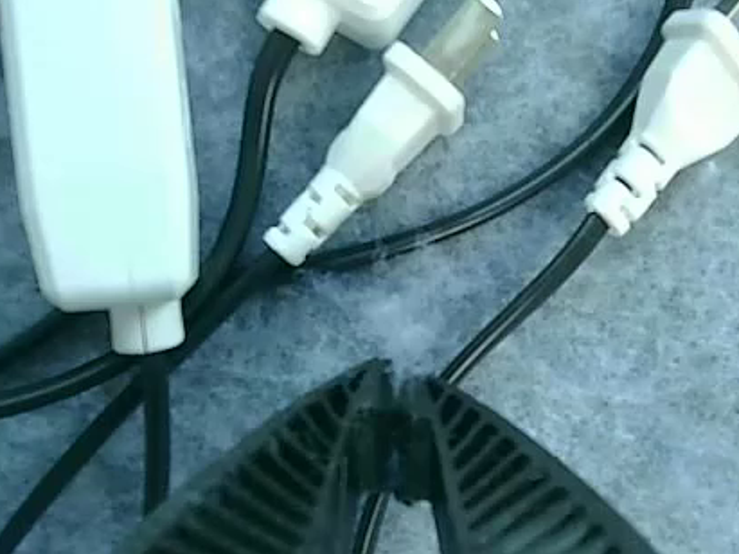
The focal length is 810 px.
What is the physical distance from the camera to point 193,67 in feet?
0.467

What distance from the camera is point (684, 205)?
0.466 ft

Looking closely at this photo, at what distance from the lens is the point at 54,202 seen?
0.367ft

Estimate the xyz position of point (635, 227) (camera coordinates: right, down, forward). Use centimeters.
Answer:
(4.8, -0.9, 14.2)

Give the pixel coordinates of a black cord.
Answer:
[516,301]

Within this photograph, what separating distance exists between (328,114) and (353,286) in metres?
0.031

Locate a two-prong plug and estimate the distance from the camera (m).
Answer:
(700,80), 0.129 m

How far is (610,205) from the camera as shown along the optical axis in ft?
0.427

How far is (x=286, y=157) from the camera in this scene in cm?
14.2

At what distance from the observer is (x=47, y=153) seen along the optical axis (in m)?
0.112

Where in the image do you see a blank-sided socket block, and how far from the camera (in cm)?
(90, 134), 11.2 cm

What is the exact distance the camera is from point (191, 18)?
143mm

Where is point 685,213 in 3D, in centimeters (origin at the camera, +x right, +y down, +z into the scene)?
(5.7, -1.2, 14.2)

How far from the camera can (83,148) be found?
112 millimetres

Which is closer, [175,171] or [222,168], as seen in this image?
[175,171]

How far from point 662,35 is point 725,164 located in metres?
0.026

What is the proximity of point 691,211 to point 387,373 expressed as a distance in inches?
2.47

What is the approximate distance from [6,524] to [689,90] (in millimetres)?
126

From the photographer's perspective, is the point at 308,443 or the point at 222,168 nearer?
the point at 308,443
